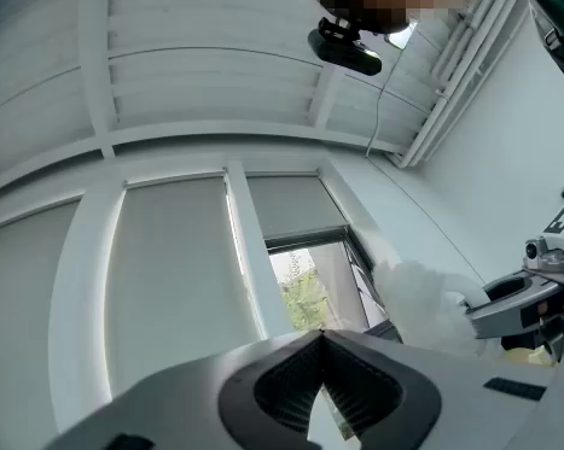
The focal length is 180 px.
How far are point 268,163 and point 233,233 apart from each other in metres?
0.733

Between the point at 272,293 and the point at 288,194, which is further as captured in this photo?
the point at 288,194

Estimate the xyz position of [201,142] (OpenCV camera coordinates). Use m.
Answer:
(-0.658, -0.655, 1.396)

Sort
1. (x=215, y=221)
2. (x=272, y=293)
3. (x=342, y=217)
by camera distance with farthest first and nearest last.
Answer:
(x=342, y=217) > (x=215, y=221) > (x=272, y=293)

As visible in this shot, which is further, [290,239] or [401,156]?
[401,156]

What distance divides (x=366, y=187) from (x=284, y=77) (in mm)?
1132

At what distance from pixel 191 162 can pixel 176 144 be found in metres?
0.235

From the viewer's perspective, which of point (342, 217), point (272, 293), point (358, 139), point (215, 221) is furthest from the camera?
point (358, 139)

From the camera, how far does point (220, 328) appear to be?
0.750 metres

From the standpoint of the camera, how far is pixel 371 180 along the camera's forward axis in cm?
150.5

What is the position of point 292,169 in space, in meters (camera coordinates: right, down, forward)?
(0.091, -0.510, 1.647)

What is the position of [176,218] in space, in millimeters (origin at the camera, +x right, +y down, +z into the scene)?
(-670, -46, 1123)

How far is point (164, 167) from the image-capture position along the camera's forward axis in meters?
1.263

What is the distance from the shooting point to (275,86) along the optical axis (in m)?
1.325

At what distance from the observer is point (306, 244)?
1310 mm

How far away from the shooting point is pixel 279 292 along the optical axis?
70.9cm

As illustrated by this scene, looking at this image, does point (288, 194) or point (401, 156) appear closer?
point (288, 194)

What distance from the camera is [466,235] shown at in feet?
4.206

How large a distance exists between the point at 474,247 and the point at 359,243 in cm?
129.0

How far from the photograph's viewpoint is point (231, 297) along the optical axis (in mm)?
856

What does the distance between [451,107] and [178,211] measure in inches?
117.62

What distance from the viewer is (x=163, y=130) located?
1.171m

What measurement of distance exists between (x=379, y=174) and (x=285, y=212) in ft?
3.590
